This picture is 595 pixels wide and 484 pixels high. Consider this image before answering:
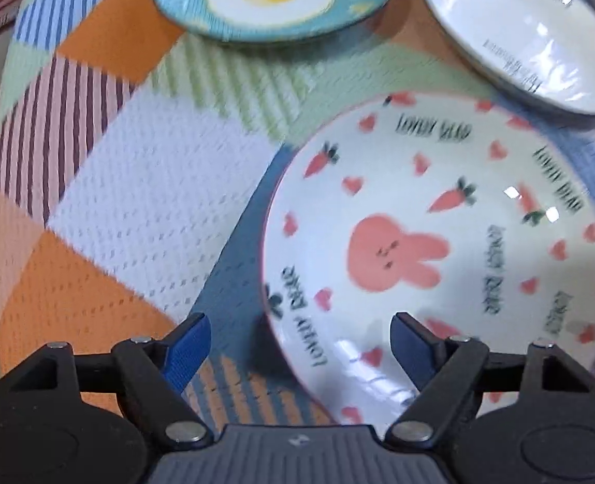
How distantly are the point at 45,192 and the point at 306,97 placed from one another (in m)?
0.195

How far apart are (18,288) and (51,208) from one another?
0.059 meters

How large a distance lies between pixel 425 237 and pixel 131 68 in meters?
0.246

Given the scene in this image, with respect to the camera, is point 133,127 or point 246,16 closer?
point 133,127

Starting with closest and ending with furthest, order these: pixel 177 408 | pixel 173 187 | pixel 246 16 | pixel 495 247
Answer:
pixel 177 408
pixel 495 247
pixel 173 187
pixel 246 16

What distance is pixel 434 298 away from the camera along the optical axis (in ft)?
0.656

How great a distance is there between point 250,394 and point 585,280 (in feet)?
0.665

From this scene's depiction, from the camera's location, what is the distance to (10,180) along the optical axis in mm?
233

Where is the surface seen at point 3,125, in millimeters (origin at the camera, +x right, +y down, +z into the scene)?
(-252, -97, 249)

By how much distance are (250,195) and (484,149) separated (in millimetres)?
147

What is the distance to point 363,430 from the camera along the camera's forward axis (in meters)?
0.062

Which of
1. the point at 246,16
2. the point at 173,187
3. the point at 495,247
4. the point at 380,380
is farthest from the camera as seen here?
the point at 246,16

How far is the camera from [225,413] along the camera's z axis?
188mm

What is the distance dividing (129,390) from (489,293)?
191mm

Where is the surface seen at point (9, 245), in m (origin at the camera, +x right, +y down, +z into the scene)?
(-0.203, 0.005, 0.218)

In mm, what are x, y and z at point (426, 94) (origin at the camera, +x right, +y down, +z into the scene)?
(76, -87, 208)

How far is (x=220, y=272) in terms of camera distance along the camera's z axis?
0.212 metres

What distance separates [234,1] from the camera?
27.0cm

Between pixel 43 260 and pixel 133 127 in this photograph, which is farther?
pixel 133 127

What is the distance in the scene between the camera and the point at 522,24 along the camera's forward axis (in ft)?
0.894

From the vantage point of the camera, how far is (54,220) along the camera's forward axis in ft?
0.730

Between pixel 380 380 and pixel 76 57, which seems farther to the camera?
pixel 76 57

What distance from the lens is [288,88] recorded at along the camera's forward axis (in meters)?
0.249
